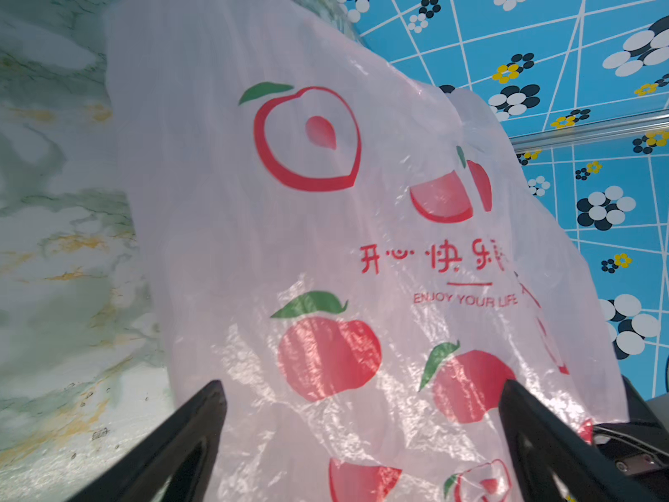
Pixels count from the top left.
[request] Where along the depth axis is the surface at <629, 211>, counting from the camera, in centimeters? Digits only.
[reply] 61.5
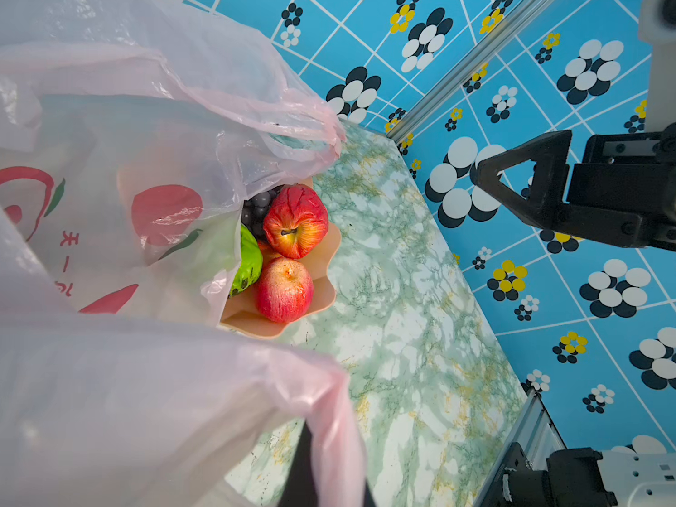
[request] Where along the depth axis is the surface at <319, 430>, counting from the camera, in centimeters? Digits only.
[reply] 7.8
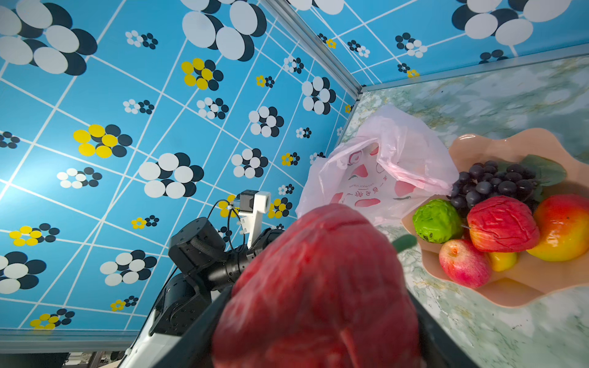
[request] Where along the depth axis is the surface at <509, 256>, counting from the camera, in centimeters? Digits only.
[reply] 28.3
